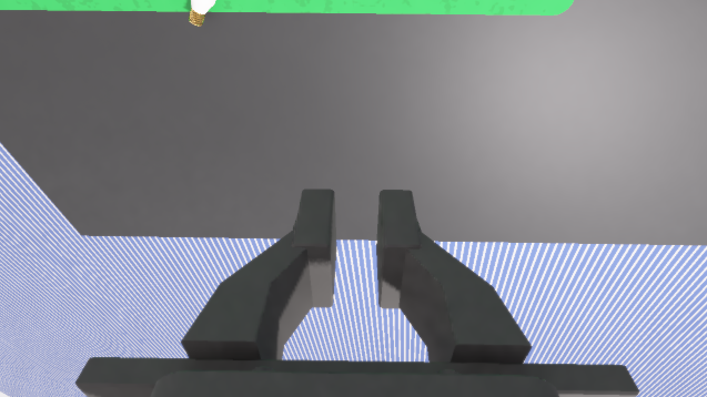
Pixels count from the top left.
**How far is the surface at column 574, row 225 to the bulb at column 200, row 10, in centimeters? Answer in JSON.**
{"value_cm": 46.3}

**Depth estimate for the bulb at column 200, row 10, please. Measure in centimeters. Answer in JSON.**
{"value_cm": 31.3}

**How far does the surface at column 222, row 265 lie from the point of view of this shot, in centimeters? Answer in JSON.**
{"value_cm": 217.9}

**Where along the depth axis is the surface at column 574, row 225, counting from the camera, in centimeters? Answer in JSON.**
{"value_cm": 46.1}

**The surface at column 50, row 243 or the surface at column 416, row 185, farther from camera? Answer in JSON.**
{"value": "surface at column 50, row 243"}

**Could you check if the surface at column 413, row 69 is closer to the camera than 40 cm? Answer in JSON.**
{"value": true}

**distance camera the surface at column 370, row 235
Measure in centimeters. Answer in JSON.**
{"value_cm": 51.0}

